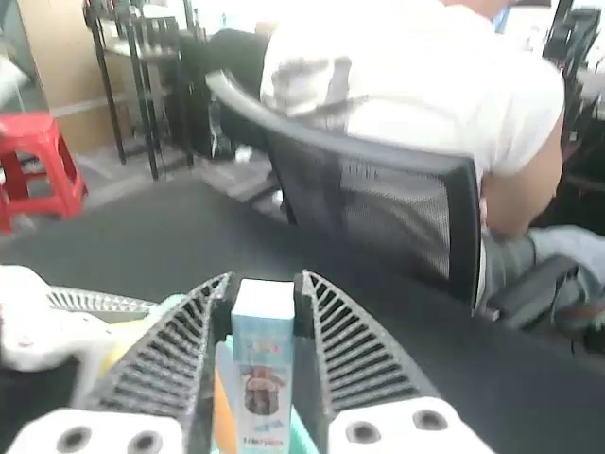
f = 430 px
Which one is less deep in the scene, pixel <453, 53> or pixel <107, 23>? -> Pixel <453, 53>
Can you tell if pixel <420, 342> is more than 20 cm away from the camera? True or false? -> True
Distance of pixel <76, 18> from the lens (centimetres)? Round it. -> About 213 cm
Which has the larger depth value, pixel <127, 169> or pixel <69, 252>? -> Pixel <127, 169>
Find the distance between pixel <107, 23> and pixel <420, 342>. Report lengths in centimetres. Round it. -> About 216 cm
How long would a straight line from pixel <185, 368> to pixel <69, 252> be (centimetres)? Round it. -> About 56 cm
